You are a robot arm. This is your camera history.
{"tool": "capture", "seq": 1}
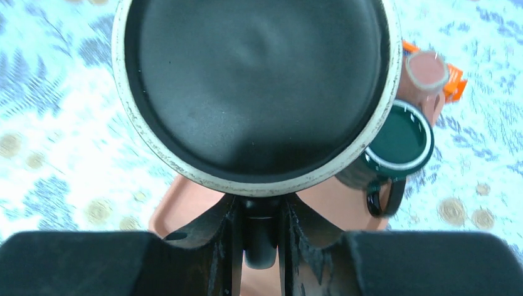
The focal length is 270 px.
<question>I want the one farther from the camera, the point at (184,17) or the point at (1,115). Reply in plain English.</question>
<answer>Between the point at (1,115) and the point at (184,17), the one that lies farther from the camera is the point at (1,115).</answer>
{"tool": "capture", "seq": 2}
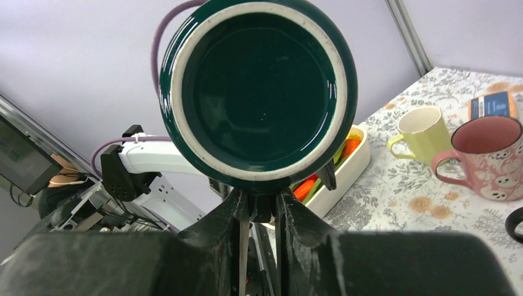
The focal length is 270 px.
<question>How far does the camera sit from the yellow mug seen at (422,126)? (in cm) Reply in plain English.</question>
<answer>The depth of the yellow mug seen at (422,126) is 55.1 cm.</answer>
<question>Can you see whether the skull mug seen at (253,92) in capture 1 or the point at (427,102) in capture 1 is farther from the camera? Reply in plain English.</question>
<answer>As for the skull mug seen at (253,92) in capture 1 and the point at (427,102) in capture 1, the farther away is the point at (427,102) in capture 1.</answer>
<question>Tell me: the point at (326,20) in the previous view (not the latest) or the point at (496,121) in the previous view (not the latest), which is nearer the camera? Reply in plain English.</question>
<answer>For the point at (326,20) in the previous view (not the latest) versus the point at (496,121) in the previous view (not the latest), closer to the camera is the point at (326,20) in the previous view (not the latest).</answer>
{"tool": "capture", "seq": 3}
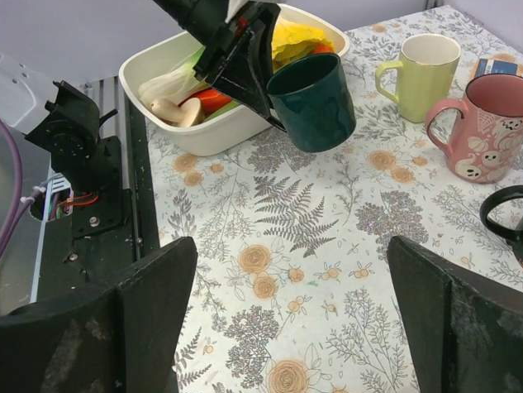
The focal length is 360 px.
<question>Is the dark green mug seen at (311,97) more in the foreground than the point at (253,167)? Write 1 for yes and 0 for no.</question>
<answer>1</answer>
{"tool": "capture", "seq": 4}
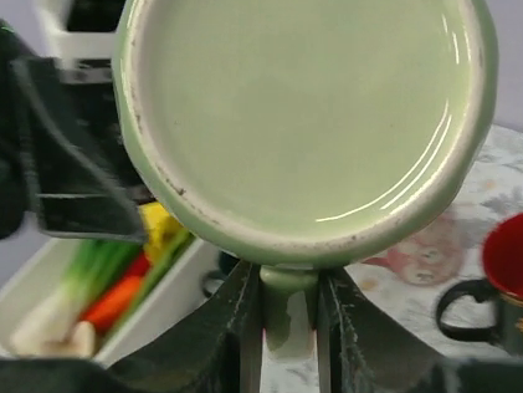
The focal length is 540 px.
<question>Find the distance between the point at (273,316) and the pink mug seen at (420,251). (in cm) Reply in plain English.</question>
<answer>In the real scene, the point at (273,316) and the pink mug seen at (420,251) are separated by 46.2 cm, point to point.</answer>
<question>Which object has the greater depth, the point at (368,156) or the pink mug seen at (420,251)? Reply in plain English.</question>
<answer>Comparing how far the point at (368,156) and the pink mug seen at (420,251) are from the camera, the farther is the pink mug seen at (420,251).</answer>
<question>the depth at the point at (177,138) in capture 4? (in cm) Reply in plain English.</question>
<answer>From the lens, the point at (177,138) in capture 4 is about 10.5 cm away.</answer>
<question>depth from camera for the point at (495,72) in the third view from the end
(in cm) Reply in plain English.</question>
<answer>The camera is separated from the point at (495,72) in the third view from the end by 64.9 cm.</answer>
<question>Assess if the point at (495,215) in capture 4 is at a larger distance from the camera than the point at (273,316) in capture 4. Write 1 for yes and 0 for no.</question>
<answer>1</answer>
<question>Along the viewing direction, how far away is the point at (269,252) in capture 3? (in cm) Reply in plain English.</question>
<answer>The image puts the point at (269,252) in capture 3 at a depth of 45.1 cm.</answer>
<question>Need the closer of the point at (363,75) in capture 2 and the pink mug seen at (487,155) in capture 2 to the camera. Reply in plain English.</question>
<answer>Looking at the point at (363,75) in capture 2 and the pink mug seen at (487,155) in capture 2, the camera sits closer to the pink mug seen at (487,155) in capture 2.</answer>
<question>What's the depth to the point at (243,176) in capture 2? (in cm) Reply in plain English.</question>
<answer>The distance between the lens and the point at (243,176) in capture 2 is 11.2 cm.</answer>
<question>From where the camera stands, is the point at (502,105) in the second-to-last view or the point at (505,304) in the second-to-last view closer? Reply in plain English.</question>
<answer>Comparing the point at (502,105) in the second-to-last view and the point at (505,304) in the second-to-last view, the smaller distance from the camera belongs to the point at (505,304) in the second-to-last view.</answer>
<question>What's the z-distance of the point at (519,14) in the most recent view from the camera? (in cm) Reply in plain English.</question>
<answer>The point at (519,14) in the most recent view lies at roughly 61.7 cm from the camera.</answer>
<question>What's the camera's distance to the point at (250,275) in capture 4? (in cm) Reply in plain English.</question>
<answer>In camera coordinates, the point at (250,275) in capture 4 has a depth of 12.2 cm.</answer>
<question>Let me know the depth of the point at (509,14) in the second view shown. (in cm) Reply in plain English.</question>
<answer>The point at (509,14) in the second view shown has a depth from the camera of 52.9 cm.</answer>
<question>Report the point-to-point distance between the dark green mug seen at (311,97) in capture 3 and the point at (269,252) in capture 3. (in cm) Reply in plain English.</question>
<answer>The real-world distance between the dark green mug seen at (311,97) in capture 3 and the point at (269,252) in capture 3 is approximately 19.7 cm.</answer>
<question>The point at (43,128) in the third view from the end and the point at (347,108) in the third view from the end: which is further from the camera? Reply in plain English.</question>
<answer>Of the point at (43,128) in the third view from the end and the point at (347,108) in the third view from the end, the camera is farther from the point at (43,128) in the third view from the end.</answer>
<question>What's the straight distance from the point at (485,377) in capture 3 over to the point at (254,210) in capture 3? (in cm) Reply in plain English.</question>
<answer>The 3D distance between the point at (485,377) in capture 3 and the point at (254,210) in capture 3 comes to 43.0 cm.</answer>
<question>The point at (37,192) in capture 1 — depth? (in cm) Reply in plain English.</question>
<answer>The point at (37,192) in capture 1 appears at a camera distance of 32.8 cm.</answer>
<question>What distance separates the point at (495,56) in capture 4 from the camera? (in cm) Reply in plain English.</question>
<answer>The point at (495,56) in capture 4 lies at roughly 10.3 cm from the camera.</answer>
